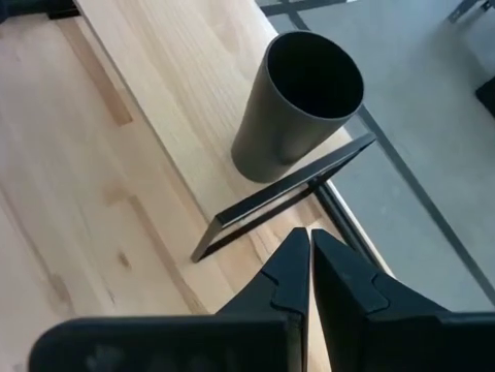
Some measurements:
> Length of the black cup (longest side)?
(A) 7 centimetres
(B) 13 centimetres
B
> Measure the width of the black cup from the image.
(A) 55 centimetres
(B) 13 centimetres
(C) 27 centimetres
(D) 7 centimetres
D
